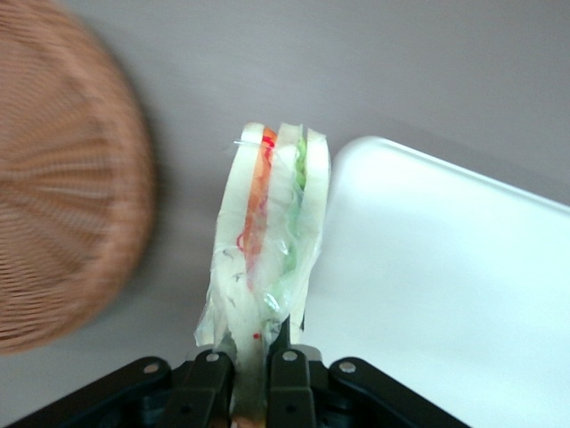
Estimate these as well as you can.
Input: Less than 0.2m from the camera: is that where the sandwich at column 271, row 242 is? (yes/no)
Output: yes
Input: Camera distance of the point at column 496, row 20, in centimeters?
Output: approximately 27.5cm
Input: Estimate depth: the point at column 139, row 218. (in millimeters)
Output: approximately 254mm
